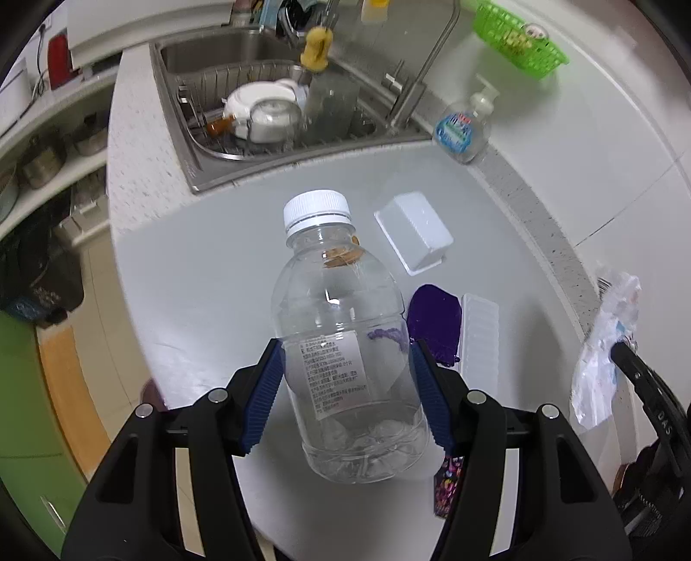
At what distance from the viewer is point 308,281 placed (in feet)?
0.335

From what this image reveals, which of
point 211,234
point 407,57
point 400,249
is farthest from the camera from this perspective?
point 407,57

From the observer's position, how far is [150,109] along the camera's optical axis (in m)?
0.257

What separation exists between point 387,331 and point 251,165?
238mm

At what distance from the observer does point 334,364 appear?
0.306 ft

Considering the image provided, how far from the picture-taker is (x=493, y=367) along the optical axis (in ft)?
0.791

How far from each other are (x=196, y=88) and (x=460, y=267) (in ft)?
1.819

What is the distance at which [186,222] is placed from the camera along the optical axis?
21.0cm

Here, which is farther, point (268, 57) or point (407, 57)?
point (268, 57)

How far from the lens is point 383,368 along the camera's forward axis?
0.098 m

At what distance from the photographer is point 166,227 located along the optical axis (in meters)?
0.201

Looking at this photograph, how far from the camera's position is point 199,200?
0.224m

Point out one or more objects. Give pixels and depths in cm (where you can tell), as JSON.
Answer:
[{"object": "bench", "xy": [207, 268], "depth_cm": 20.0}, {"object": "sink", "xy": [267, 121], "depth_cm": 31.5}, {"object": "clear bottle", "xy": [345, 344]}]

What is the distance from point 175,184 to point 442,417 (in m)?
0.294

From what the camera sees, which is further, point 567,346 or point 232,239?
point 567,346

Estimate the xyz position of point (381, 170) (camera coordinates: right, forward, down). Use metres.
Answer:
(0.047, 0.322, -0.141)

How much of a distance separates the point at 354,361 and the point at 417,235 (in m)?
0.176

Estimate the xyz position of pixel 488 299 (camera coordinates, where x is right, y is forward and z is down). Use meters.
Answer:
(0.172, 0.284, 0.023)
